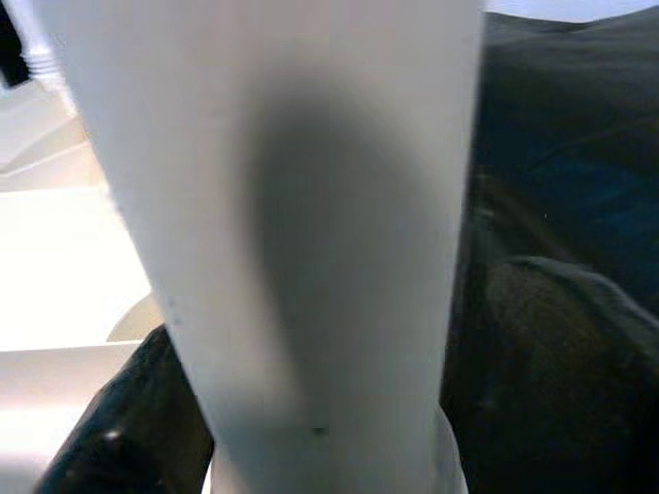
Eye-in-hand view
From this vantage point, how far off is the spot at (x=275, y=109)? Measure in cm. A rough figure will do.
In camera coordinates, the spot at (x=275, y=109) has a depth of 5 cm.
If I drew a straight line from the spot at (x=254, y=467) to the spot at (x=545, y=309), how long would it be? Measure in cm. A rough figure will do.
The real-world distance between the spot at (x=254, y=467) and the spot at (x=545, y=309) is approximately 5 cm.
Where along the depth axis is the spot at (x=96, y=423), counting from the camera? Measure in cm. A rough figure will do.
The distance between the lens and the spot at (x=96, y=423) is 6 cm.
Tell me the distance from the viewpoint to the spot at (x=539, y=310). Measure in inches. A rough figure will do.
The distance between the lens and the spot at (x=539, y=310) is 3 in.
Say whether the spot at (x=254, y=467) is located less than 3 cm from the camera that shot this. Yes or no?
no
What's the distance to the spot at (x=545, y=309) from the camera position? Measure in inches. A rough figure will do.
The range from the camera to the spot at (x=545, y=309) is 3 in.
